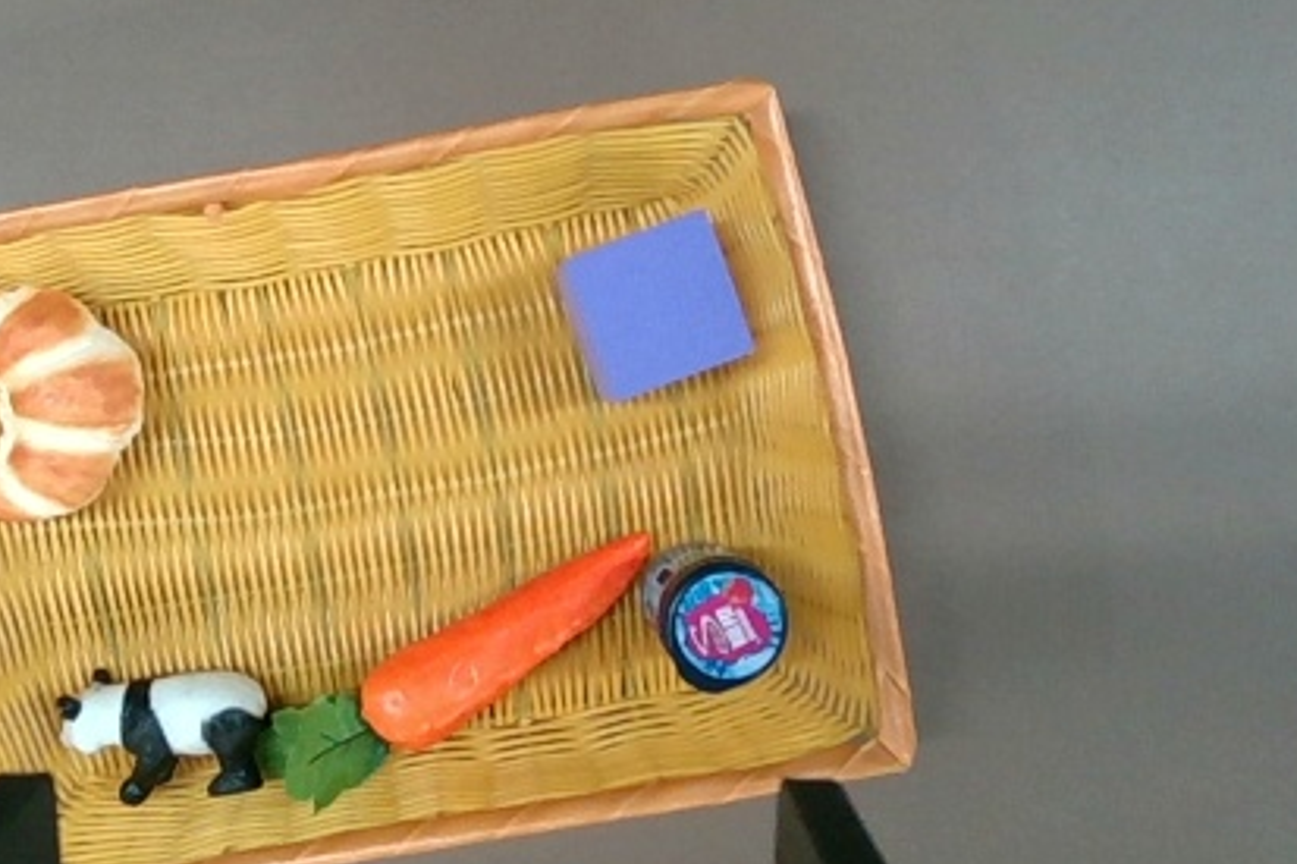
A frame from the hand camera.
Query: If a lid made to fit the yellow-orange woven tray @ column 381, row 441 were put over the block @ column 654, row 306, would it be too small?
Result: no
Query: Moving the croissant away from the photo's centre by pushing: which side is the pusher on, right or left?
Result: right
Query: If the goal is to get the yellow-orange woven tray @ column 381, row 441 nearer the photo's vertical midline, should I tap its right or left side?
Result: left
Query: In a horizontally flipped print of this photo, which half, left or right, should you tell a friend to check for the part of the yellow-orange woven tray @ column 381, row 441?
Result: right
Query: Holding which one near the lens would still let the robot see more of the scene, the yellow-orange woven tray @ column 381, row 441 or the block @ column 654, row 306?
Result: the block
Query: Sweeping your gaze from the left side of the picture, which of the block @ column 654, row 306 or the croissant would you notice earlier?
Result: the croissant
